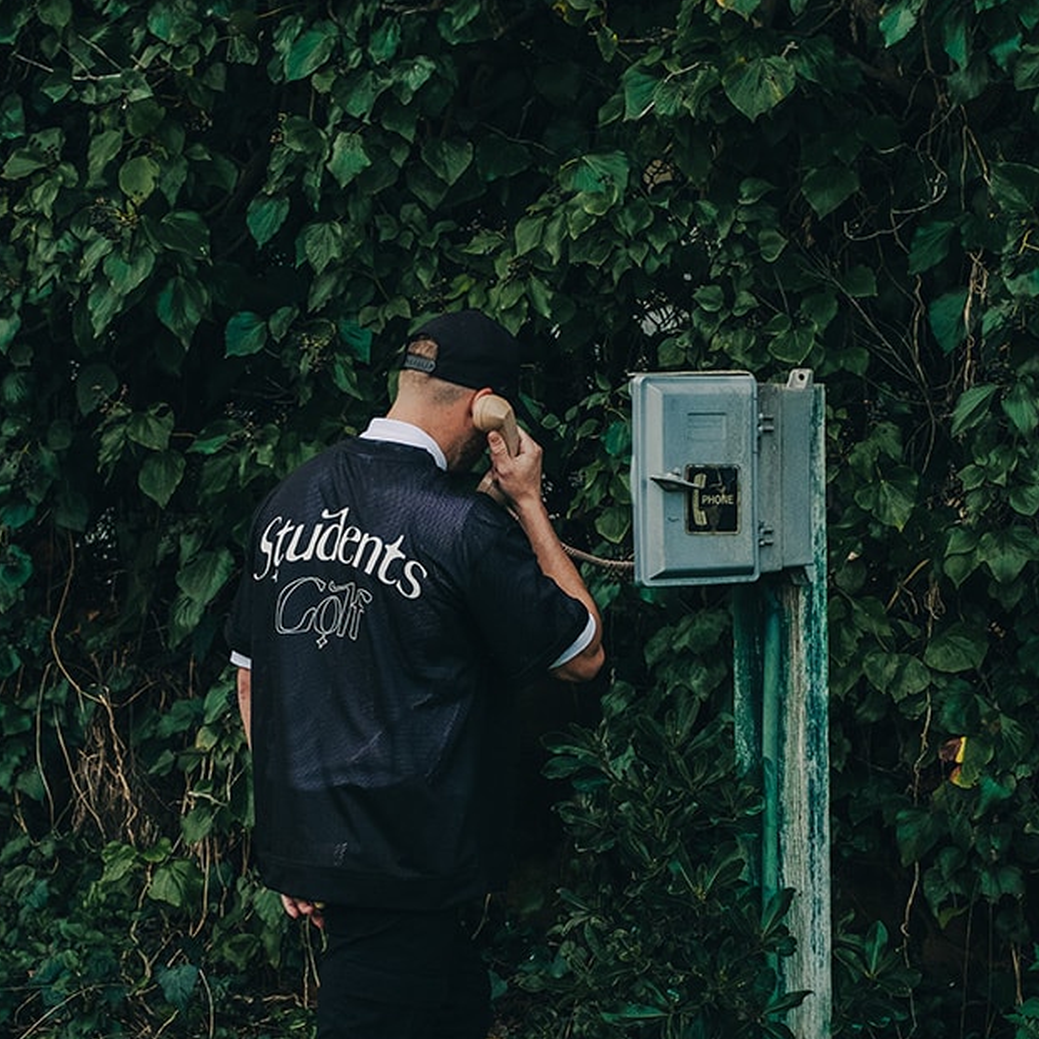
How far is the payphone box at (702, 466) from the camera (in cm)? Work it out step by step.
Edge pixels: (693, 372), (696, 586)
Physical size ≈ 38.7 cm
Size in the image = √((696 - 693)² + (586 - 372)²) = 214 px
Focal length ≈ 2040 px
Depth = focal length × physical size / size in the image = 2040 × 38.7 / 214 = 368.9 cm
